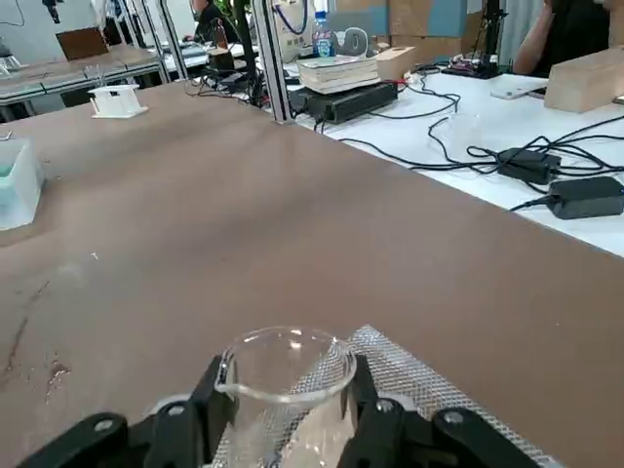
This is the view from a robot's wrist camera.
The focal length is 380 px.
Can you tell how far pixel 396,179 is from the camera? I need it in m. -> 0.678 meters
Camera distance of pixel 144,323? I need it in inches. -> 18.0 inches
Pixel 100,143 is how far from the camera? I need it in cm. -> 117.7 centimeters
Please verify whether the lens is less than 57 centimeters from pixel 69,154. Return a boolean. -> false
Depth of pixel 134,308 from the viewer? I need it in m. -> 0.483 meters
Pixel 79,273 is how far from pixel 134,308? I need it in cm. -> 16.0 centimeters
